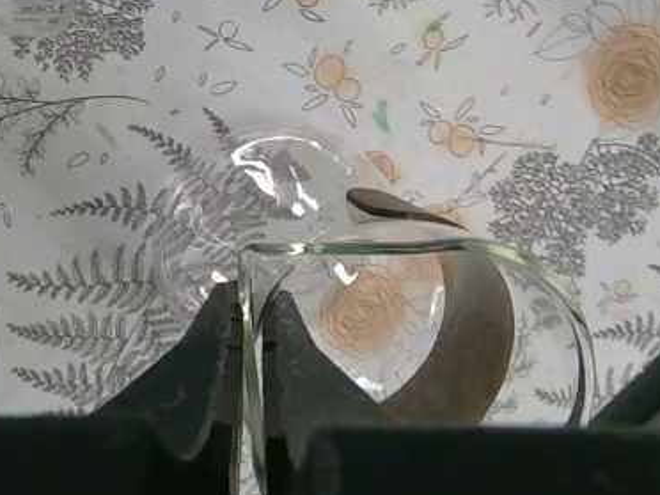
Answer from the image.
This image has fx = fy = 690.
**Give me the range from the camera to pixel (x=570, y=348). Roughly is fine. Answer in a sentence.**
I'd estimate 31 cm.

**Which of pixel (x=543, y=368) and pixel (x=313, y=102) is at the front, depth-wise? Tell me briefly.**
Pixel (x=313, y=102), I think.

**Estimate the camera's range to pixel (x=32, y=302). Roughly is fine. Tell me briefly.**
Around 25 cm.

**Give an estimate of the distance between pixel (x=391, y=137) and pixel (x=543, y=368). Roughly is fine. Tell me briefly.**
Around 12 cm, point to point.

**pixel (x=568, y=348) further than 50 cm from cam
Answer yes or no.**
No.

**Determine whether pixel (x=391, y=137) is located at a distance greater than 11 cm from the camera. Answer yes or no.**
Yes.

